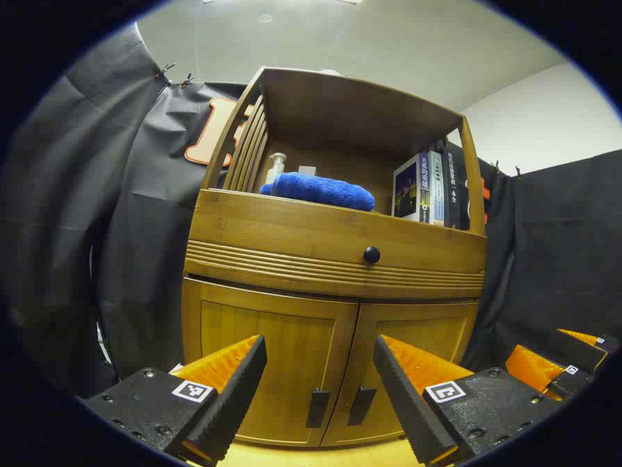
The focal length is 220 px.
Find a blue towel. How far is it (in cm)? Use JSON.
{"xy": [320, 191], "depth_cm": 34.8}
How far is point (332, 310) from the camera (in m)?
0.300
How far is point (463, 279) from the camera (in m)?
0.329
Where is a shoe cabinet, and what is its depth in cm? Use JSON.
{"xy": [333, 261], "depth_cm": 30.6}
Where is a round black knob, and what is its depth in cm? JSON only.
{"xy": [372, 255], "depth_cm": 30.7}
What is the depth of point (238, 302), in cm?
28.1
